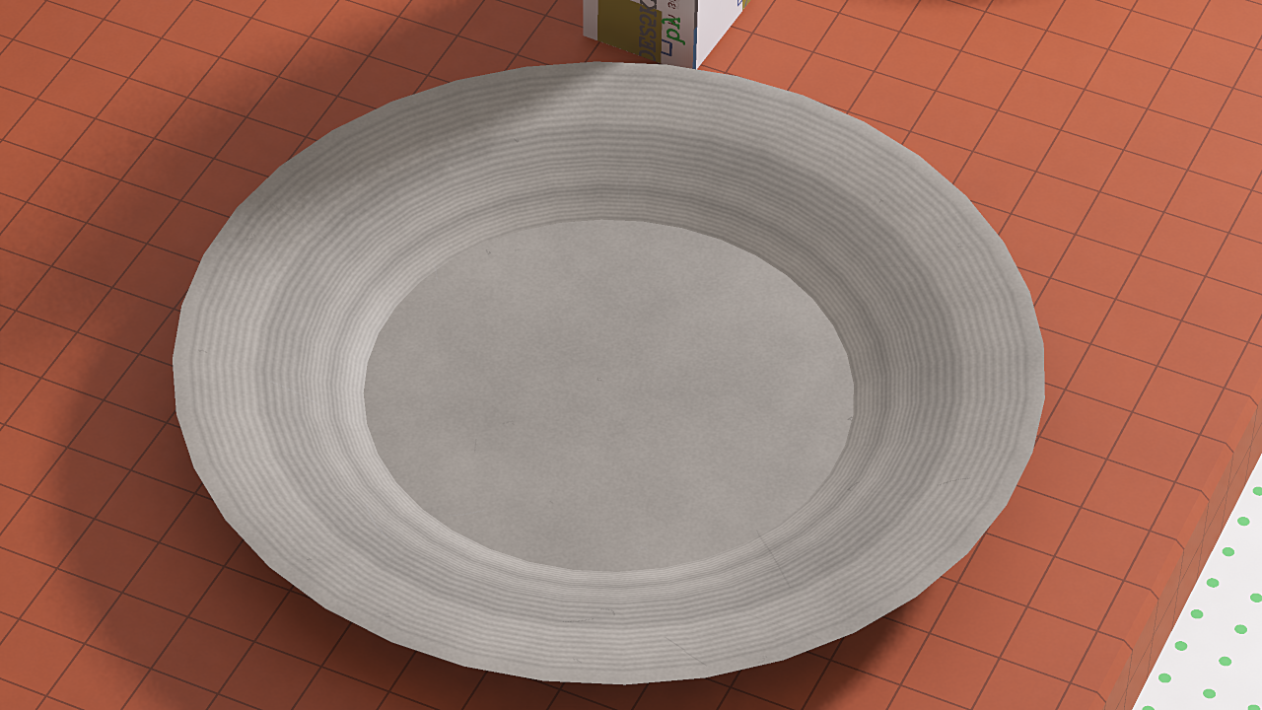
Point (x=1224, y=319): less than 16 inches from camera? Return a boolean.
False
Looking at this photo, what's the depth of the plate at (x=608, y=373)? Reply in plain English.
The plate at (x=608, y=373) appears at a camera distance of 37.5 inches.
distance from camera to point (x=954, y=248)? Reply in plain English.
Looking through the camera, point (x=954, y=248) is about 38.1 inches away.
